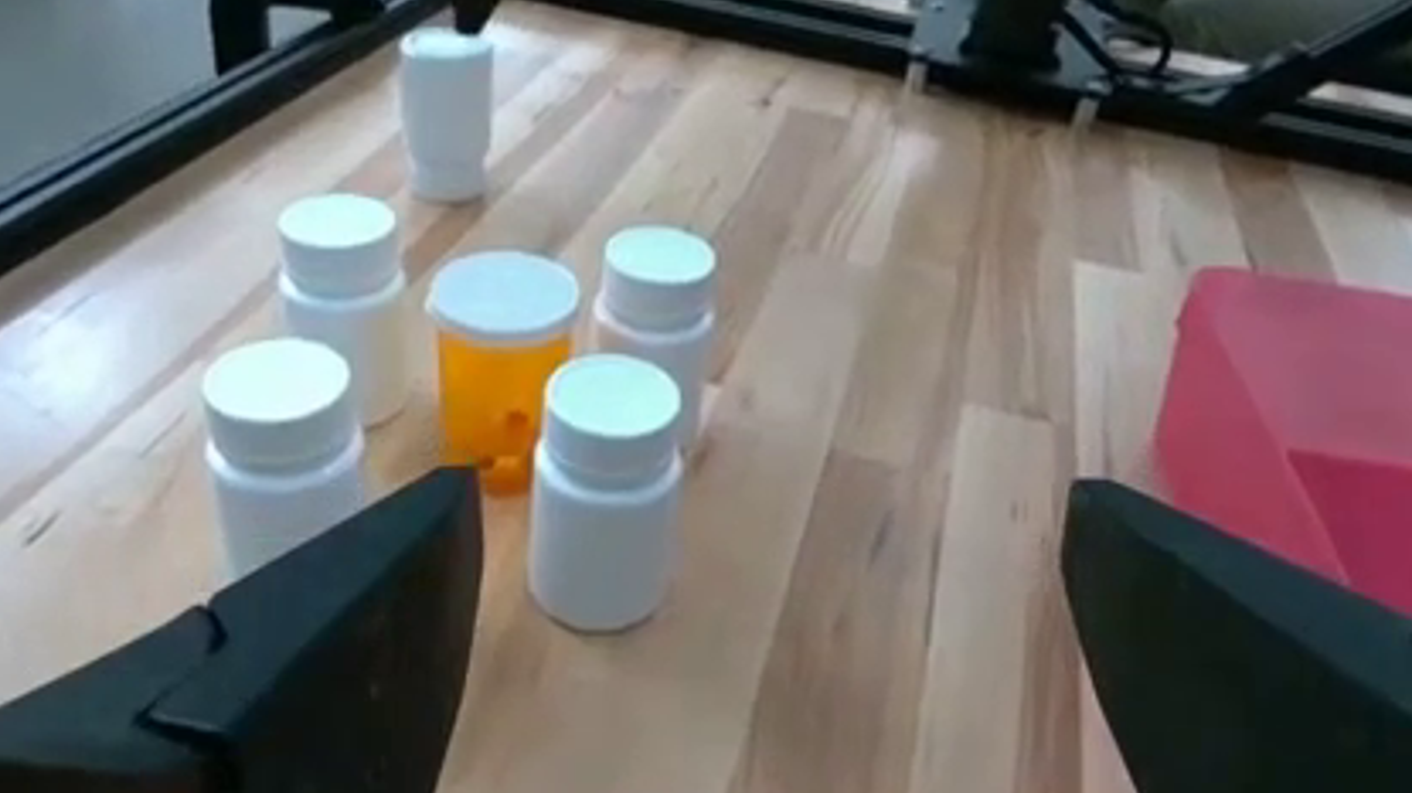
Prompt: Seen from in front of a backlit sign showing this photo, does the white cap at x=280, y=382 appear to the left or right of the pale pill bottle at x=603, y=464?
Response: Left.

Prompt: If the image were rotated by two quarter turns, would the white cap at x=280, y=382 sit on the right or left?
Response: Right.

